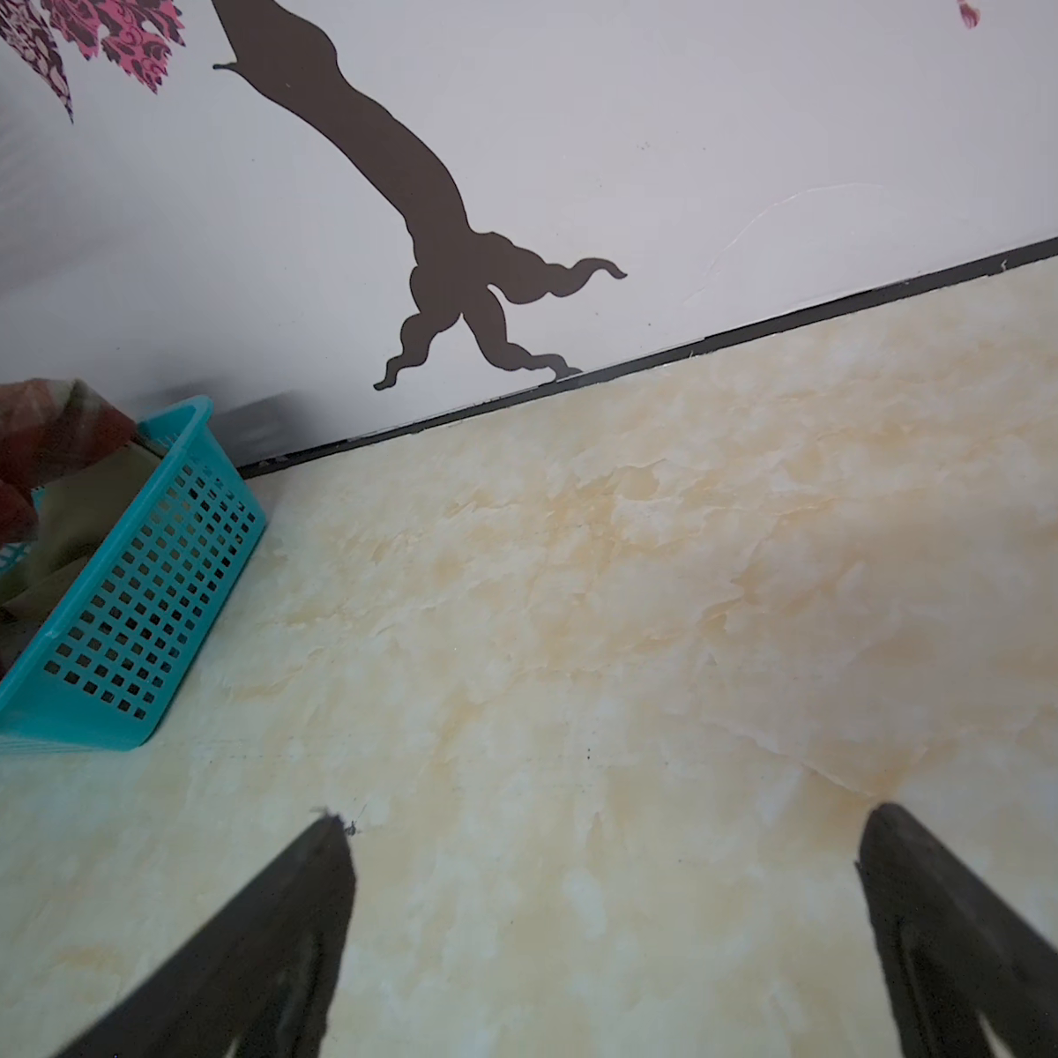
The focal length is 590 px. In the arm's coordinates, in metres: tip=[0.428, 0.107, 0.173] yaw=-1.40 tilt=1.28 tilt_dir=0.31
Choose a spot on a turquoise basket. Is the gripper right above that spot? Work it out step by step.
Turquoise basket: pixel (86, 692)
Spot straight below the gripper: (793, 991)
Gap right in the picture ≈ -0.395 m
Gap up in the picture ≈ 0.154 m
Picture right, in the arm's axes = (cos(yaw), sin(yaw)) = (cos(-1.40), sin(-1.40)) = (0.170, -0.985)
Picture up, in the arm's axes = (-sin(yaw), cos(yaw)) = (0.985, 0.170)
Move = gap right · picture right + gap up · picture up = -0.395 · (0.170, -0.985) + 0.154 · (0.985, 0.170) = (0.085, 0.415) m
Target = tip + move = (0.428, 0.107) + (0.085, 0.415) = (0.513, 0.522) m
Distance to move = √(0.085² + 0.415²) = 0.424 m
Lined up (within 0.02 m)? 0.424 ≥ 0.02, so no
